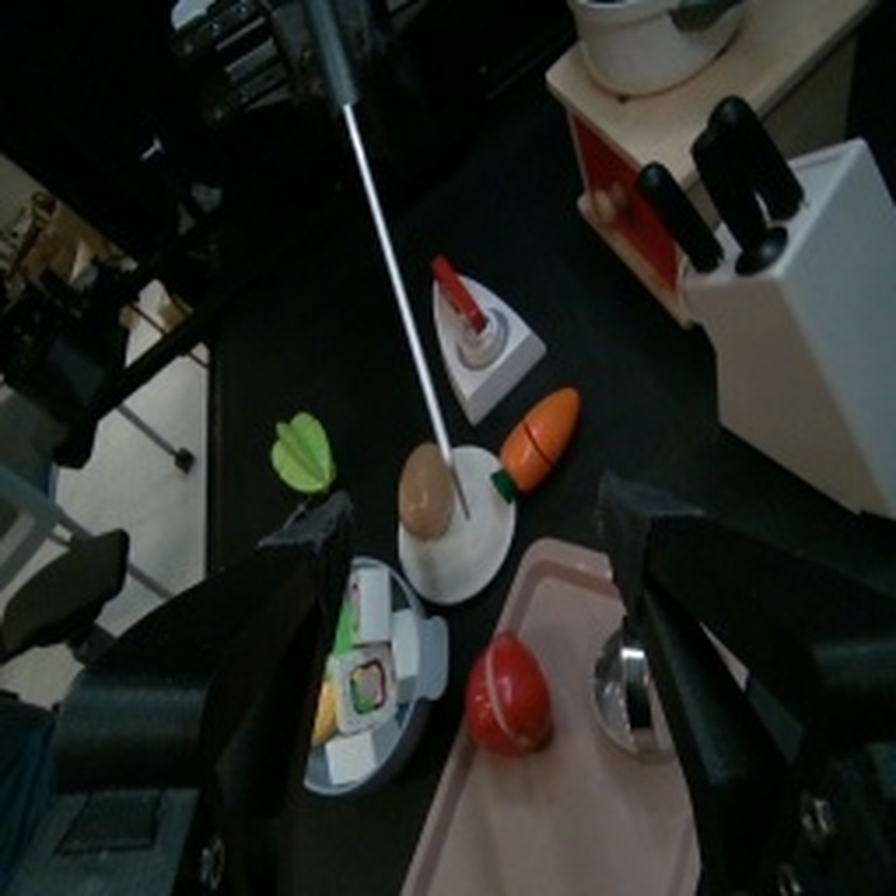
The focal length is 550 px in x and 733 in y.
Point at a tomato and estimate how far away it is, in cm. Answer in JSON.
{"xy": [509, 698], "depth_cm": 32.2}
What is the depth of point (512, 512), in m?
0.413
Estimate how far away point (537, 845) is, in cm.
32.4
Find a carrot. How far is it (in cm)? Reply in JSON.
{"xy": [537, 439], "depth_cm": 40.1}
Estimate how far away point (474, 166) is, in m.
0.621
